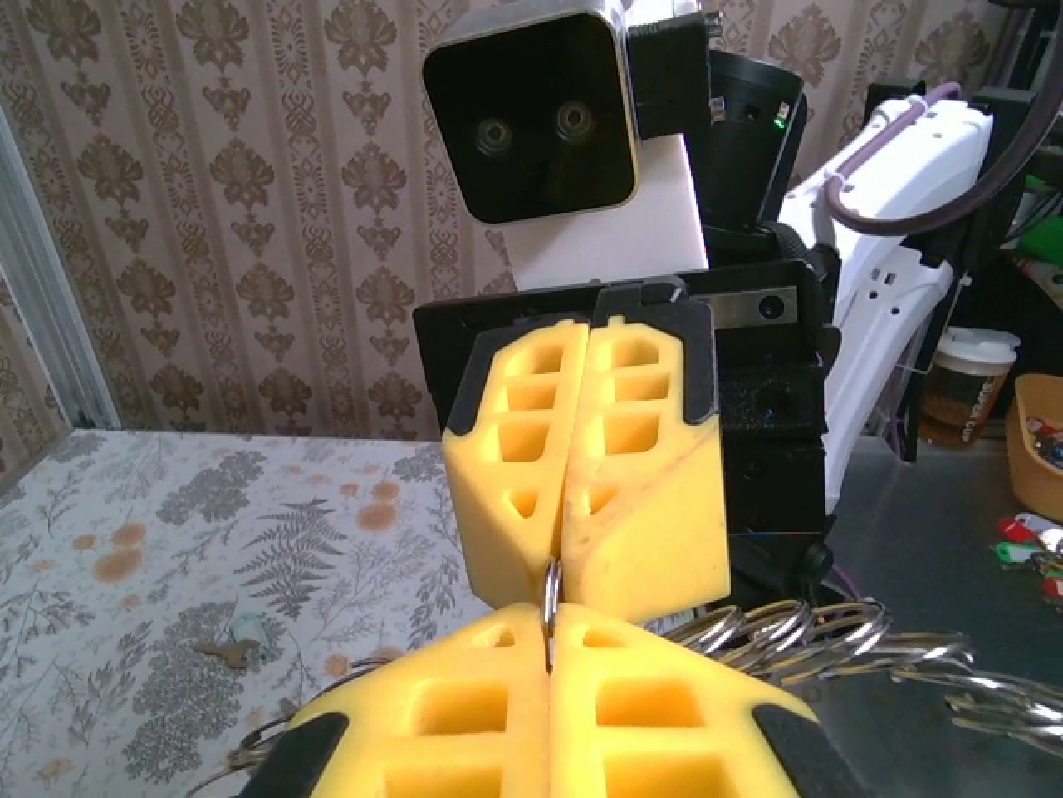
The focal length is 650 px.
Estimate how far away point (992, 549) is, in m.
0.650
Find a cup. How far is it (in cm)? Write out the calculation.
Pixel: (975, 358)
Endpoints: (943, 444), (985, 329)
Apparent size = √((985 − 943)² + (444 − 329)²) = 122 px
Physical size ≈ 14.6 cm
Distance from the camera = focal length × physical size / apparent size = 650 × 14.6 / 122 = 77.8 cm
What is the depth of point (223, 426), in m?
0.860
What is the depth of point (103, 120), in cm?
65.7
